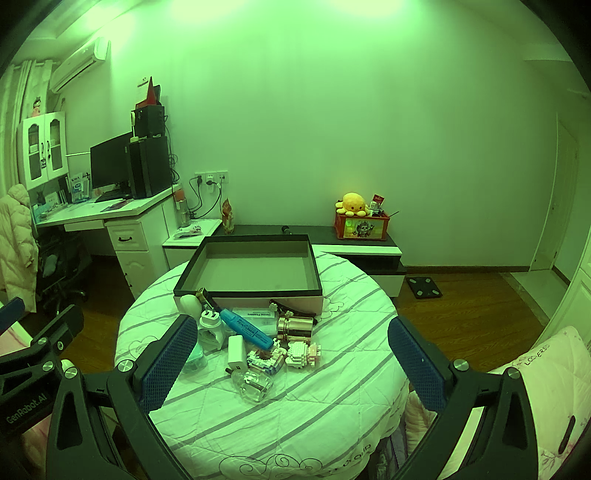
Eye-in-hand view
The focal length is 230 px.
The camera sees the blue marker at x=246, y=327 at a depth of 0.338 metres.
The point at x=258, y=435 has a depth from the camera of 0.217 metres.
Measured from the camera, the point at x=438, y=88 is 1.045 metres away.
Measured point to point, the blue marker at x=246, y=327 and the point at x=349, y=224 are 1.141 metres apart.
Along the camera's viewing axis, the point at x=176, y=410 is 0.233 metres out.
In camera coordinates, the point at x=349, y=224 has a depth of 1.355 metres.
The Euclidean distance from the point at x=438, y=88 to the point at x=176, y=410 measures 2.023 metres.
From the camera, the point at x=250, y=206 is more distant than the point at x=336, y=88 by 0.400 metres.
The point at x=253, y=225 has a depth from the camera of 1.578 metres.
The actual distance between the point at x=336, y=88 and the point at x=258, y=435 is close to 1.605 metres.
